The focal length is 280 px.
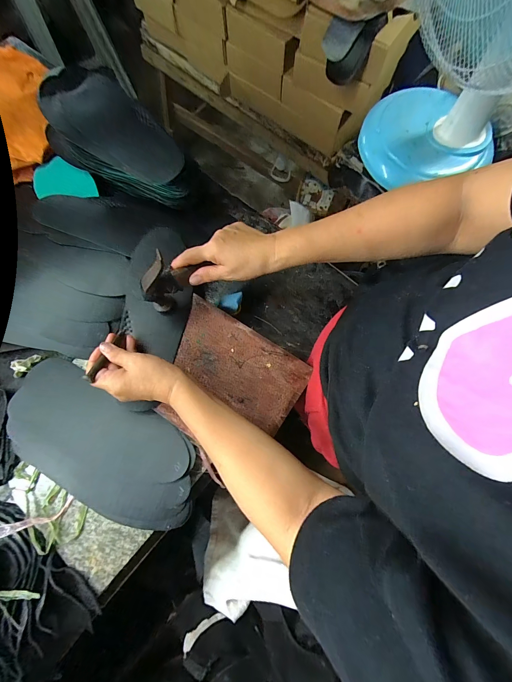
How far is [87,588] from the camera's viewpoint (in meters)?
0.383

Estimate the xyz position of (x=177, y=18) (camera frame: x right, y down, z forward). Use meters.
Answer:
(-0.254, -1.050, 0.925)

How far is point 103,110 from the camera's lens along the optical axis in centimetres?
44.5

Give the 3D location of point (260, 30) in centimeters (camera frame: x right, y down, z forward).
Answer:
(1.1, -83.6, 76.5)

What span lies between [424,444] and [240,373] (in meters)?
0.284

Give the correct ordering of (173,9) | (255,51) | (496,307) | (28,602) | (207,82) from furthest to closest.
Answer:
(207,82) > (173,9) > (255,51) > (28,602) > (496,307)

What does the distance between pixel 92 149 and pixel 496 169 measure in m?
0.527

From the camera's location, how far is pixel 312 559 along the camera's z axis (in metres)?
0.204

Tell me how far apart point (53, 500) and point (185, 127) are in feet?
5.317

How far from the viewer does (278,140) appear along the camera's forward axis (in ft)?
3.248

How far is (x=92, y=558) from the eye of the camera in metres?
0.392

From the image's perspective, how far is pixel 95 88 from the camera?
0.456m

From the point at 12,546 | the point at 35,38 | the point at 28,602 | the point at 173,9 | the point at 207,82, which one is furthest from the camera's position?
the point at 35,38

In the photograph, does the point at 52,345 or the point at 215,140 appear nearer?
the point at 52,345

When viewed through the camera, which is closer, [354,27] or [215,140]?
[354,27]

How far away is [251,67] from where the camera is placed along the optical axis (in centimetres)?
86.0

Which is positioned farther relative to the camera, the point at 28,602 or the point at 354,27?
the point at 354,27

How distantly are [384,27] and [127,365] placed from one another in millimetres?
851

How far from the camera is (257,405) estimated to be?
1.358 feet

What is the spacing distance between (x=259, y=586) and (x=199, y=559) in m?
0.160

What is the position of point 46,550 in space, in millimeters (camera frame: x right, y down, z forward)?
(-283, 284, 385)

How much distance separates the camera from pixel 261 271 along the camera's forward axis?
1.188 feet

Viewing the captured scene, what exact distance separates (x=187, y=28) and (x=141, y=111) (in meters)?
0.821
